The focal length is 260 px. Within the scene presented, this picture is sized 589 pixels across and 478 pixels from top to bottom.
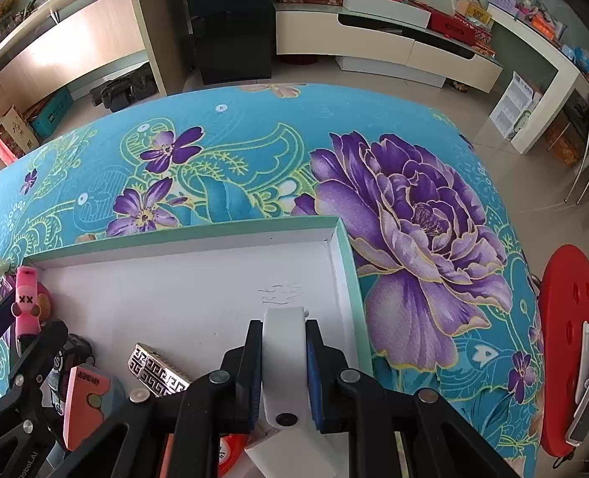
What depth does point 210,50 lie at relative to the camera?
0.849 m

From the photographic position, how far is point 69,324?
5.77 inches

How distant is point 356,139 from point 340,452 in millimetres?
259

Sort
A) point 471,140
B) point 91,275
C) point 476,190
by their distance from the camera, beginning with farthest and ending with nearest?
point 471,140, point 476,190, point 91,275

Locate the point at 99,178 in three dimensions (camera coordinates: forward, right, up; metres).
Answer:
(0.210, -0.204, 0.070)

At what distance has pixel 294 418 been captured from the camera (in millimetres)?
89

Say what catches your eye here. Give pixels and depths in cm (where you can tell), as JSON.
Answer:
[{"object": "shallow white tray", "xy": [348, 258], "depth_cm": 15.6}, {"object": "white watch band", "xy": [283, 351]}]

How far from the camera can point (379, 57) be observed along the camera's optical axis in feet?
3.202

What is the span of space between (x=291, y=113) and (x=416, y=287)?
20.2 cm

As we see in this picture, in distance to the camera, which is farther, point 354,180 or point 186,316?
point 354,180

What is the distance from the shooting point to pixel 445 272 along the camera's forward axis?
178mm

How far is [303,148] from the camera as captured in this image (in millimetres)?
224

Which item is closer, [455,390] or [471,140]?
[455,390]

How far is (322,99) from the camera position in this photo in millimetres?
258

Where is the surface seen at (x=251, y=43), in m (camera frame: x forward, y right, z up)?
(0.862, -0.166, 0.844)

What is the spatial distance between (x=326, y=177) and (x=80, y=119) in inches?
60.76

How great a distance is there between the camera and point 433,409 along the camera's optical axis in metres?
0.052

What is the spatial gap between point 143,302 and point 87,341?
65 mm
